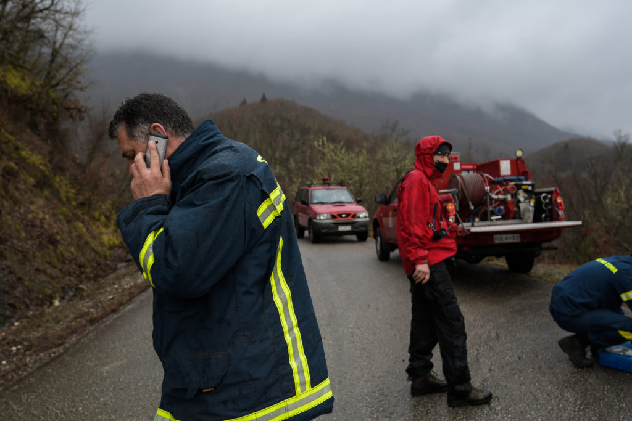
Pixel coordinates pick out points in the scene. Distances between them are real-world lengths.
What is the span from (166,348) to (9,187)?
1171cm

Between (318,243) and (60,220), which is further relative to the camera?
(318,243)

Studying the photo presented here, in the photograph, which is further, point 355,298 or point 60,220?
point 60,220

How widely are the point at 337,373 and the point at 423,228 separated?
1682 millimetres

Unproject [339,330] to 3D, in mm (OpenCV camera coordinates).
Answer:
(284, 1476, 6035)

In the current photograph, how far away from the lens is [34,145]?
583 inches

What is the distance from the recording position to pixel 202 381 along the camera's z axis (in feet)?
5.16

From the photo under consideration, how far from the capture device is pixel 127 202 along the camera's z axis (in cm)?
1962

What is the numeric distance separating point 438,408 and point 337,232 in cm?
1190

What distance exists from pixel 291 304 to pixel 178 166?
624 millimetres

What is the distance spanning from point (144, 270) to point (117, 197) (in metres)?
18.9

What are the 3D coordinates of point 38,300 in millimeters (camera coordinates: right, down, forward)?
(-4761, 1547, 8445)

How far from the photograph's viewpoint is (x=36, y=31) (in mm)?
15609

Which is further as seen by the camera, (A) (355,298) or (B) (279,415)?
(A) (355,298)

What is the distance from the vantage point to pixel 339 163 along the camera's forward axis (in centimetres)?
3106

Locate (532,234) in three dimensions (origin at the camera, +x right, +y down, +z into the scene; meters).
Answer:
(3.39, 0.38, 7.71)

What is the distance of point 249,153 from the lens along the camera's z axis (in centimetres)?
171

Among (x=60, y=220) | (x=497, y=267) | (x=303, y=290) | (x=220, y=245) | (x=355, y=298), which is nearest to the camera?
(x=220, y=245)

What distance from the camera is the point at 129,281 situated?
34.2 ft

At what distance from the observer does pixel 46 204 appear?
12820mm

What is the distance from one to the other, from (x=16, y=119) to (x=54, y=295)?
862cm

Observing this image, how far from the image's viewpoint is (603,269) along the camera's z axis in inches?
169

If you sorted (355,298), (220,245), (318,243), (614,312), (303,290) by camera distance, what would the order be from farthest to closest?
1. (318,243)
2. (355,298)
3. (614,312)
4. (303,290)
5. (220,245)
